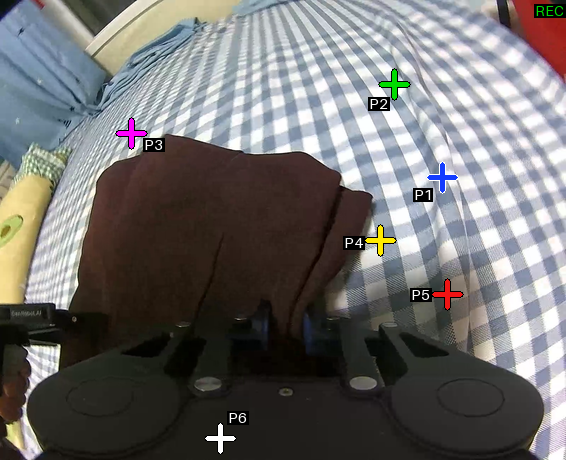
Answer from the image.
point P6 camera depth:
1.5 inches
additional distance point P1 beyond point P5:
1.2 inches
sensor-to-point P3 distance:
19.1 inches
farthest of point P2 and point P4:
point P2
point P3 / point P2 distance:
21.3 inches
